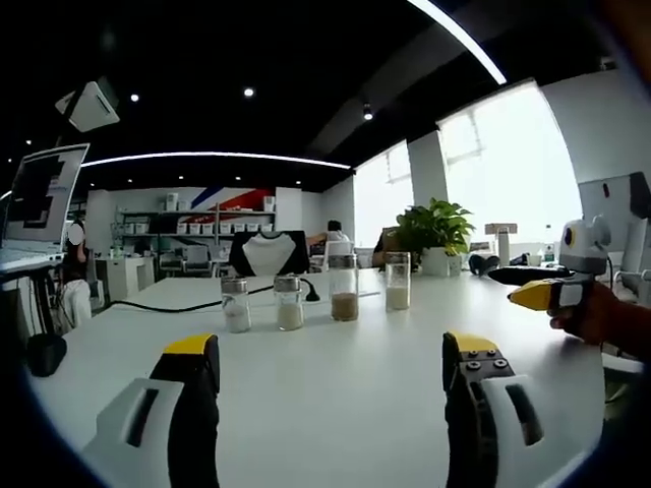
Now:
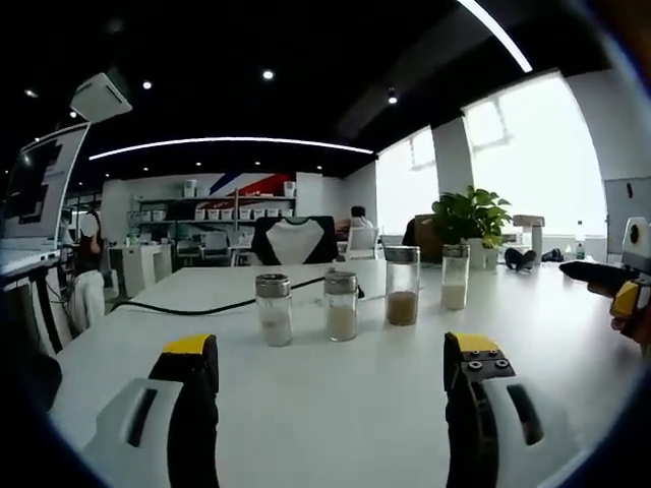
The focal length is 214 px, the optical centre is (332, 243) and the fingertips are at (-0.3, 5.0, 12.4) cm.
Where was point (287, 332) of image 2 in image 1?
[246, 322]
